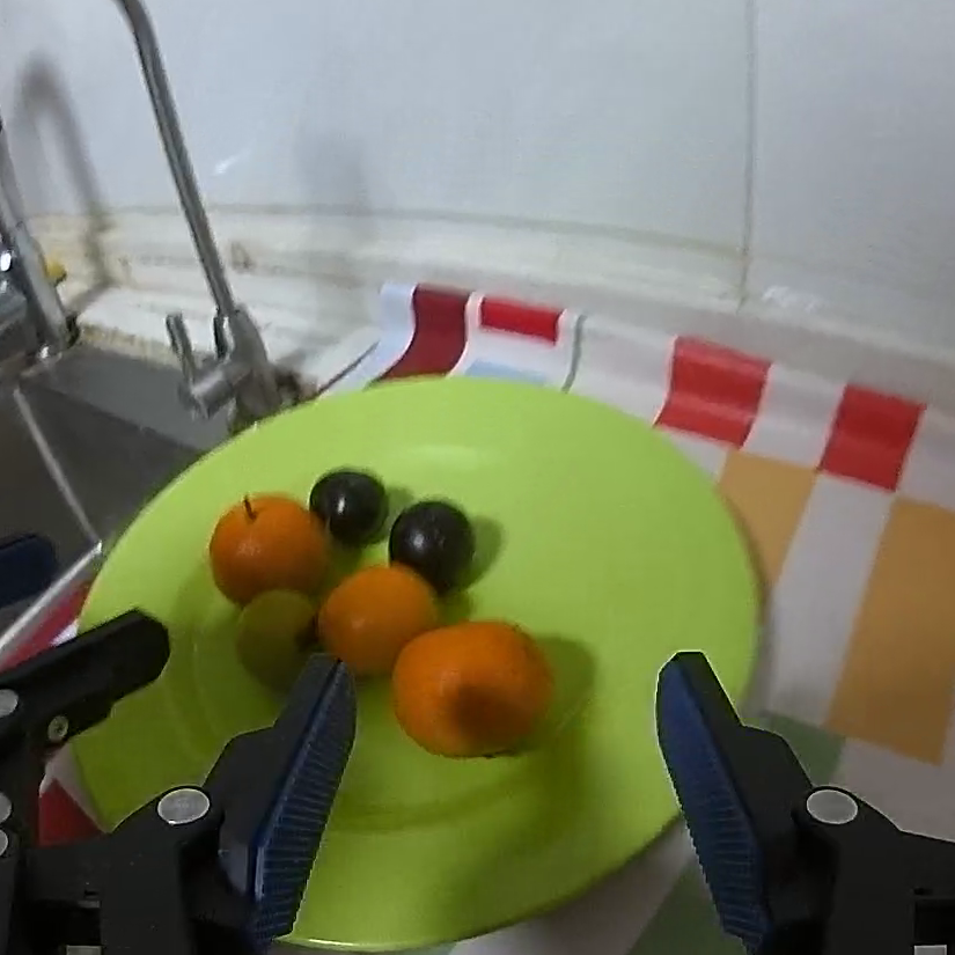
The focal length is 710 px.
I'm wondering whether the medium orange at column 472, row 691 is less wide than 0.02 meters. No
